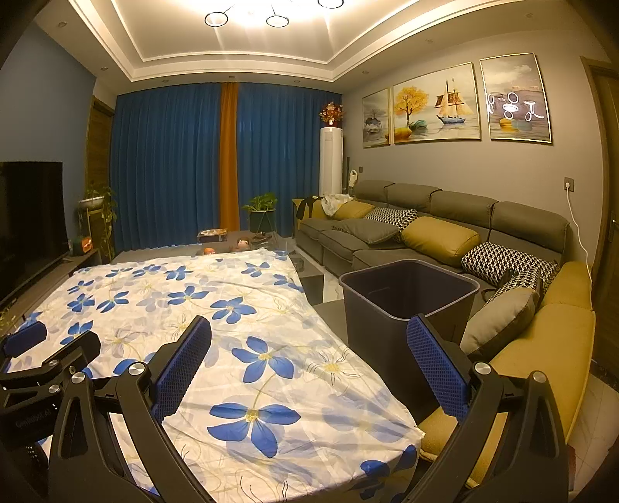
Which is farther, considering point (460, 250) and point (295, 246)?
point (295, 246)

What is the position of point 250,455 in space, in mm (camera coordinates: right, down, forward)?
(-60, 210, 177)

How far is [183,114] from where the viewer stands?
8.799 ft

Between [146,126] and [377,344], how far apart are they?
3.80 meters

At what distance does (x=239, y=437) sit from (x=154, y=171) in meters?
3.58

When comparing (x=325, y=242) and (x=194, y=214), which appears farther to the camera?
(x=194, y=214)

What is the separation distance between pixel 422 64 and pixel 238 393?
3024 millimetres

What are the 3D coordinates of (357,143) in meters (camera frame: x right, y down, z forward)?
(0.738, -1.625, 3.255)

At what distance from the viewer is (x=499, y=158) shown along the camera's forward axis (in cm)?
135.3

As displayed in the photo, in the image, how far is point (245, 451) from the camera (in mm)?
181

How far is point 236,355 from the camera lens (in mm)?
338

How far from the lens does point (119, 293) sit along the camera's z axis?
0.48 m

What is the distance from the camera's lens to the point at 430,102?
6.136 ft

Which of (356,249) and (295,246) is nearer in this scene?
(356,249)

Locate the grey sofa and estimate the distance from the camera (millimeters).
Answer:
(459, 207), 1644 millimeters

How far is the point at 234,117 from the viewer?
297.0cm

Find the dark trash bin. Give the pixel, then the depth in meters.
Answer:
[406,302], 0.576 meters

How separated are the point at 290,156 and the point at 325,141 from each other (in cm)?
57.3

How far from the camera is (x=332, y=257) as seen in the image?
217.9 centimetres
